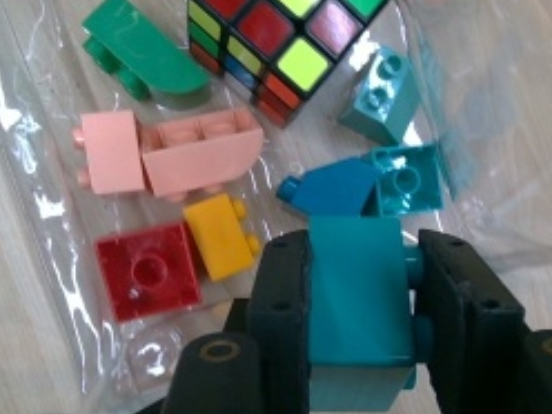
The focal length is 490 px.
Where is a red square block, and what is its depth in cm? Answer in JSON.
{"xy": [148, 270], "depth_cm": 19.9}
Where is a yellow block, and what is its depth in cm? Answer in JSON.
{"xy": [223, 234], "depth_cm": 19.4}
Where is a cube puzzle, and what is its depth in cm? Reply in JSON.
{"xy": [288, 30], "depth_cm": 17.3}
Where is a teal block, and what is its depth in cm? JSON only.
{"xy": [359, 297], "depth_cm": 9.6}
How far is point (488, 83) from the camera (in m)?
0.256
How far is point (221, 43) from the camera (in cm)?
18.1
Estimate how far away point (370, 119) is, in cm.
21.2
